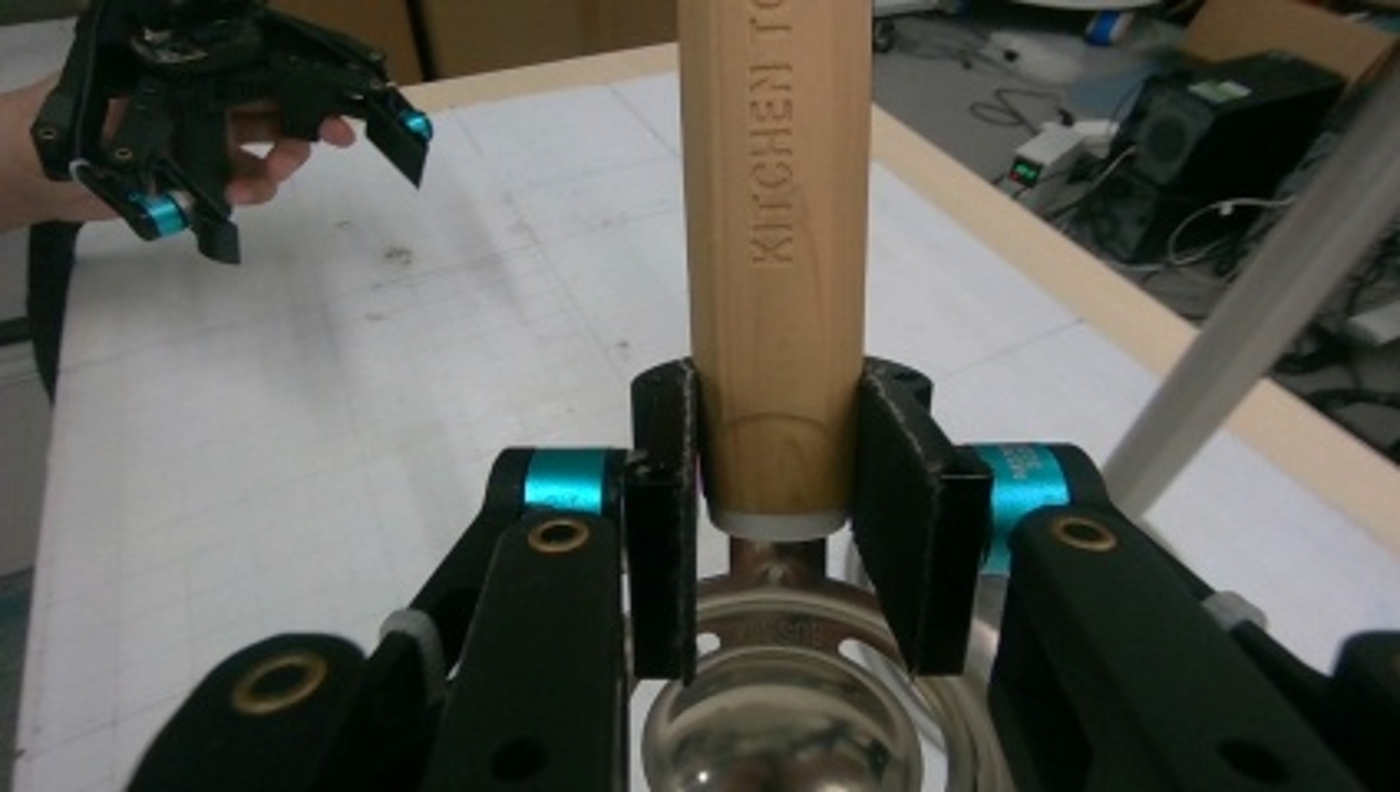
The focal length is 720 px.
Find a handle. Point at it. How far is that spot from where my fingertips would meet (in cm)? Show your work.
Where the fingertips would meet: pixel (755, 437), depth ≈ 11.2 cm
Handle: pixel (774, 54), depth ≈ 8.7 cm
Ahead = object depth - fingertip depth = 8.7 - 11.2 = -2.5 cm
Right of the fingertips ≈ 0.0 cm
Down from the fingertips ≈ -4.8 cm
Distance = sqrt(ahead^2 + right^2 + down^2) = sqrt((-2.5)^2 + 0.0^2 + (-4.8)^2) = 5.4 cm
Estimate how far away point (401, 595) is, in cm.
27.6
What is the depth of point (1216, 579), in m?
0.29
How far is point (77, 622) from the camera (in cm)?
26.5
